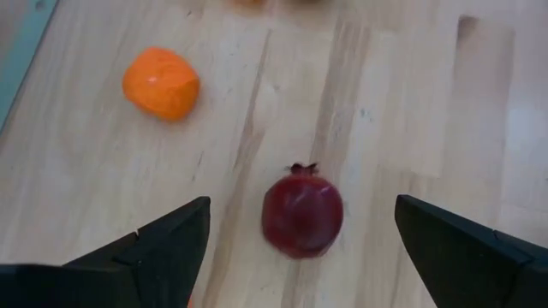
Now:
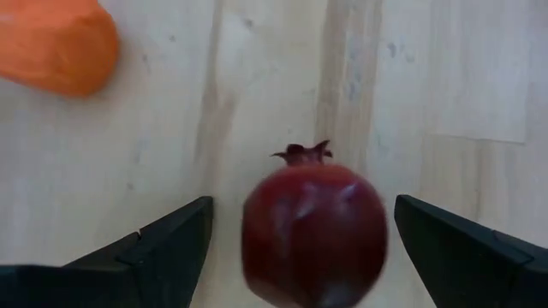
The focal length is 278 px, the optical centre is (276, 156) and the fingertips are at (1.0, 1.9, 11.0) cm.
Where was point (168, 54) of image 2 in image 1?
[226, 99]
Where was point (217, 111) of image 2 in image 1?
[251, 138]
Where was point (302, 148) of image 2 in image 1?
[301, 166]
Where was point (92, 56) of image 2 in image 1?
[188, 101]
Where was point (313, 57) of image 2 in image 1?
[314, 113]
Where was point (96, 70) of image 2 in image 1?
[187, 107]
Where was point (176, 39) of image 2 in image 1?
[233, 91]
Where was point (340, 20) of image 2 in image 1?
[332, 92]
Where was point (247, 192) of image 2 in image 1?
[267, 187]
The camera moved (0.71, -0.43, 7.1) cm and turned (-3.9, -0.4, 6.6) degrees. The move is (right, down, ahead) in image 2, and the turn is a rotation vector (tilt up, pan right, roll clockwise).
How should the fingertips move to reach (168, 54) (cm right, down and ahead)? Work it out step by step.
Match in image 1: (226, 99)
Lens distortion: small
Corrected for the turn = (226, 99) rotated by (3.9, 0.4, -6.6) degrees = (220, 85)
Shift in x = 220 - 168 = 52 px
Pixels from centre = 220 - 276 = -56 px
Depth = (focal length * move right - pixels from centre * move ahead) / shift = (278 * 0.71 - (-56) * 7.1) / 52 = (197.38 - (-397.6)) / 52 = 594.98 / 52 = 11.4 cm
Right of the camera = (x - centre x) * depth / focal length = (168 - 276) * 11.4 / 278 = -4.4 cm
Down from the camera = (y - centre y) * depth / focal length = (54 - 156) * 11.4 / 278 = -4.2 cm
From the fingertips = (right, down, depth) - fingertips = (-4.4, -4.2, 11.4) - (1.0, 1.9, 11.0) = (-5.4, -6.1, 0.4) cm
Between the fingers? no
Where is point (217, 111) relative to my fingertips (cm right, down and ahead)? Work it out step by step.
Match in image 1: (251, 138)
Lens distortion: small
Corrected for the turn = (251, 138) rotated by (3.9, 0.4, -6.6) degrees = (250, 122)
Shift in x = 250 - 217 = 33 px
Pixels from centre = 250 - 276 = -26 px
Depth = (focal length * move right - pixels from centre * move ahead) / shift = (278 * 0.71 - (-26) * 7.1) / 33 = (197.38 - (-184.6)) / 33 = 381.98 / 33 = 11.6 cm
Right of the camera = (x - centre x) * depth / focal length = (217 - 276) * 11.6 / 278 = -2.5 cm
Down from the camera = (y - centre y) * depth / focal length = (111 - 156) * 11.6 / 278 = -1.9 cm
From the fingertips = (right, down, depth) - fingertips = (-2.5, -1.9, 11.6) - (1.0, 1.9, 11.0) = (-3.5, -3.8, 0.6) cm
Between the fingers? no
